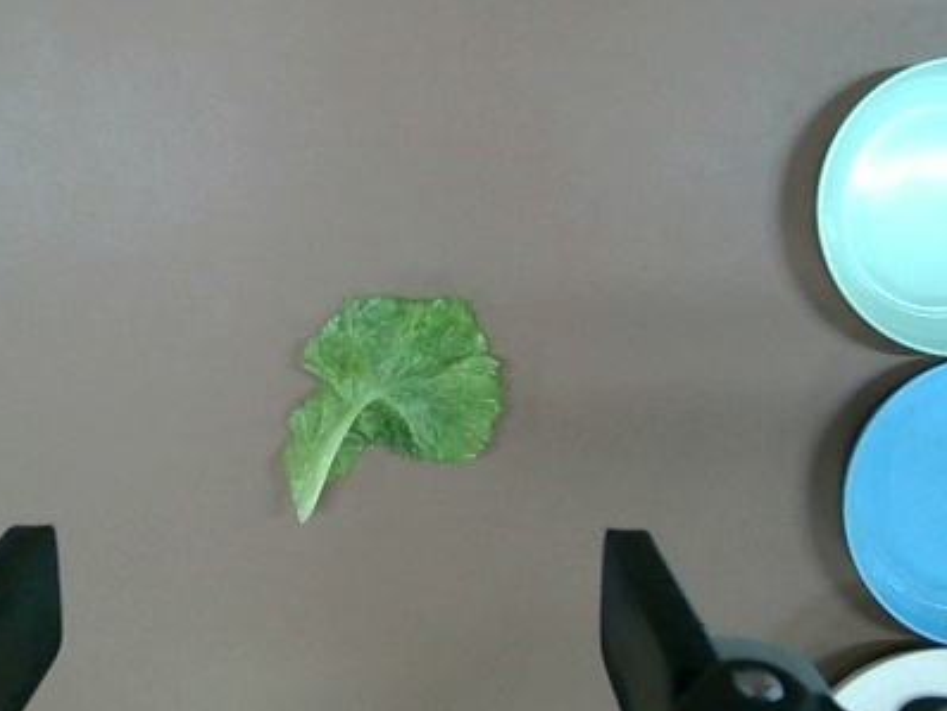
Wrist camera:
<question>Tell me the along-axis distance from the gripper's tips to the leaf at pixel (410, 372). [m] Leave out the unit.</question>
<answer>0.441</answer>
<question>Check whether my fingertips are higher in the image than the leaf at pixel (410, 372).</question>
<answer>no</answer>
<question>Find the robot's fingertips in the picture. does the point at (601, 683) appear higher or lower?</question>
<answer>lower</answer>
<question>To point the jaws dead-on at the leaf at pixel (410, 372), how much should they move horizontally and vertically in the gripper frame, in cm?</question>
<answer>2.4 to the right and 6.8 down</answer>
